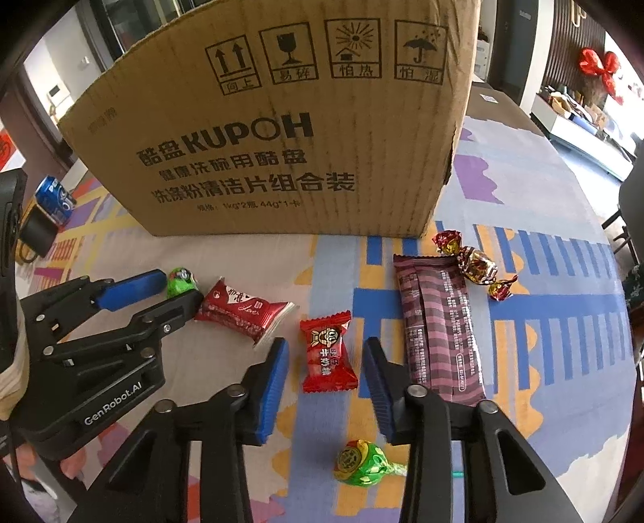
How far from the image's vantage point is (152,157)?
0.327 feet

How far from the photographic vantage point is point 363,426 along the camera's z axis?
0.111 meters

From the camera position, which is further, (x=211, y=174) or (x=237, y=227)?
(x=237, y=227)

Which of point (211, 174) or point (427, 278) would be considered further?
point (427, 278)

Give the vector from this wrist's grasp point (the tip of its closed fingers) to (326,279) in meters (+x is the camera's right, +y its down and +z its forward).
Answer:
(0.000, -0.035, 0.021)

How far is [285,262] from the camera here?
15.9cm

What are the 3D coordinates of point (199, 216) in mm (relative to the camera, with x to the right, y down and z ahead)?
(-88, -42, 152)

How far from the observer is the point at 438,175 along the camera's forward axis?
100 millimetres

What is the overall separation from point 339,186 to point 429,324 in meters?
0.085

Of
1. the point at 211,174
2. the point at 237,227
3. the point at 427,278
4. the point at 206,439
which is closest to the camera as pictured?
the point at 206,439

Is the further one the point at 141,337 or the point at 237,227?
the point at 237,227

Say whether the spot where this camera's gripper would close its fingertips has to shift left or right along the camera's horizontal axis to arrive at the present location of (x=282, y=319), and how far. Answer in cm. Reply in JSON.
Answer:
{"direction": "left", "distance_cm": 2.6}

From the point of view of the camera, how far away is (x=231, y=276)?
160 mm

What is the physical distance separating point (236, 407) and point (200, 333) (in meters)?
0.093

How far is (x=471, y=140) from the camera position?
0.200 metres

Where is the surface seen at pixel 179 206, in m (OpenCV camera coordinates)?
(-0.099, -0.048, 0.143)

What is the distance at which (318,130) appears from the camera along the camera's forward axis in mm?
87

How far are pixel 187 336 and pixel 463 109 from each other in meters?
0.194

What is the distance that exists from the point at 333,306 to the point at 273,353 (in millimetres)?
52

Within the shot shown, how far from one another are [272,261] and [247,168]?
6.6cm

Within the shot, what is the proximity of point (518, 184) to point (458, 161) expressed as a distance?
2.52 inches

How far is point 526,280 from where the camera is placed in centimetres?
13.1

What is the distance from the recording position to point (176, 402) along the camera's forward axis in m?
0.125

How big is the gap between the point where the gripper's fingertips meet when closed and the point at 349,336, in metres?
0.013

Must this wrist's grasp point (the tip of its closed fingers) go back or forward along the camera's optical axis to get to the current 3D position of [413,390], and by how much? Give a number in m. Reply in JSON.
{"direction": "back", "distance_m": 0.055}

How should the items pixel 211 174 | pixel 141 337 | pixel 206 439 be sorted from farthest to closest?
1. pixel 211 174
2. pixel 141 337
3. pixel 206 439

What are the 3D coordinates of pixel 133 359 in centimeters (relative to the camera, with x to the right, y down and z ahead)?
(-8.3, 3.5, 7.8)
